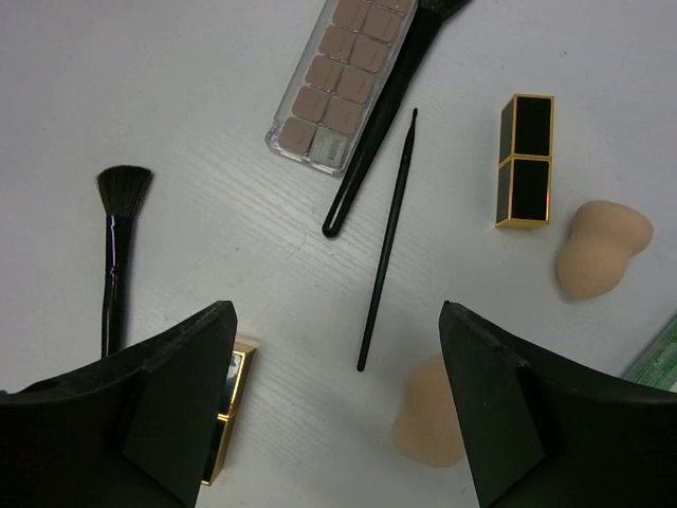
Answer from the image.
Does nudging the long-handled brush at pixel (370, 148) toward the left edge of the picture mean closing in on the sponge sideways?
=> no
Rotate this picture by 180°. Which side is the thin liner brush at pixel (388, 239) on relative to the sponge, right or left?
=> right
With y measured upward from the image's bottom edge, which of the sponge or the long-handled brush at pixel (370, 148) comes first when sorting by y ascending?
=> the sponge
